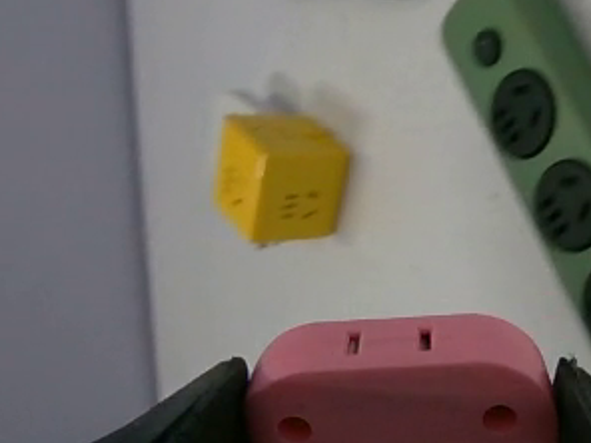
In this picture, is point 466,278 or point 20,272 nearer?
point 466,278

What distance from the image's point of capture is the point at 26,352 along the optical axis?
0.777 metres

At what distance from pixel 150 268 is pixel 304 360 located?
648 millimetres

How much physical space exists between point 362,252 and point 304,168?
0.059 meters

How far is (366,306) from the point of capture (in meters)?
0.464

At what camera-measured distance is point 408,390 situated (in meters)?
0.127

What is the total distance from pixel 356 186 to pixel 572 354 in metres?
0.177

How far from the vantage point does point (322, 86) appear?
487 millimetres

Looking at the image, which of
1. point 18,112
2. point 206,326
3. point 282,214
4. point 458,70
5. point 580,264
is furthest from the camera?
point 18,112

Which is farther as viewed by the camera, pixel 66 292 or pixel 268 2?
pixel 66 292

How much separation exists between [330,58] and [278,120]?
0.168ft

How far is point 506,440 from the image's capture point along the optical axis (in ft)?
0.421

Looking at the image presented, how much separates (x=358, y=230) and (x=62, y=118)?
0.424m

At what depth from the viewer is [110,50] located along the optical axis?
0.797 meters

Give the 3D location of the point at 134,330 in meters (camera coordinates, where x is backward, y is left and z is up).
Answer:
(-0.828, 0.160, -0.112)

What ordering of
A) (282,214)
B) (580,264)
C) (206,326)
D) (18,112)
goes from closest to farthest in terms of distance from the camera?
(580,264) → (282,214) → (206,326) → (18,112)

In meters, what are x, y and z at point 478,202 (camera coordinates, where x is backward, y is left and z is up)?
(-0.375, -0.089, 0.009)

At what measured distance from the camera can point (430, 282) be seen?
411mm

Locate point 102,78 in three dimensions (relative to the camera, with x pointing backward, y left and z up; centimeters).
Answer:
(-79.7, 17.8, 13.4)

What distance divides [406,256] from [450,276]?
0.122 ft

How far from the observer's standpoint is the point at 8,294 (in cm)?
76.9

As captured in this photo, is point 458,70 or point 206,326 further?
point 206,326

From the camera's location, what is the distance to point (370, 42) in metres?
0.441
